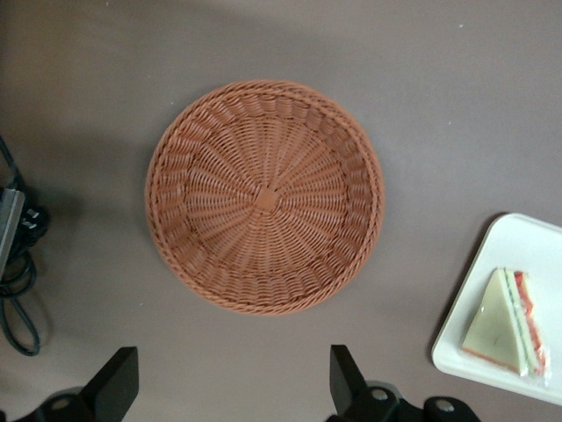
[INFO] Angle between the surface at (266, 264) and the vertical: 87 degrees
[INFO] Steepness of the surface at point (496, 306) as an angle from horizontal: 77 degrees
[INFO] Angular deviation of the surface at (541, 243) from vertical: 89 degrees
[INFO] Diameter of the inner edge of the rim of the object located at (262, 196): 274 millimeters
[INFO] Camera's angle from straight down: 12 degrees
